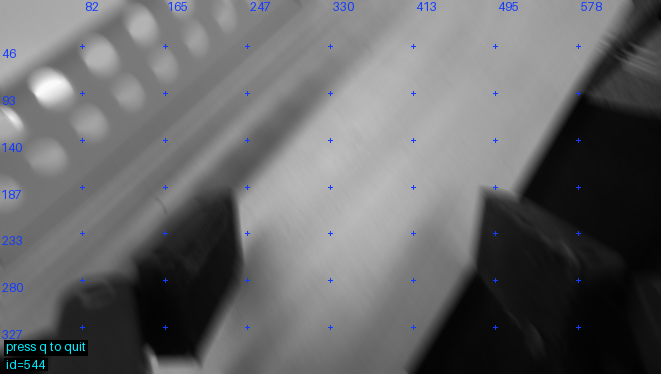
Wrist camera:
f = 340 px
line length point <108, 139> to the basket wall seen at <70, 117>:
1.6 cm.
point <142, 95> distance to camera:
11.3 cm.
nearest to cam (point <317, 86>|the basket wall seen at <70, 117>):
The basket wall seen at <70, 117>.
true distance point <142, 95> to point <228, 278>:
7.1 cm.
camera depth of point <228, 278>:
8.6 cm.
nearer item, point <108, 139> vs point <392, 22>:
Point <108, 139>.
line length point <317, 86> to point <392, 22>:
5.0 cm.
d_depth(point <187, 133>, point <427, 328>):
2.7 cm.
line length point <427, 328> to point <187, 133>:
10.9 cm.
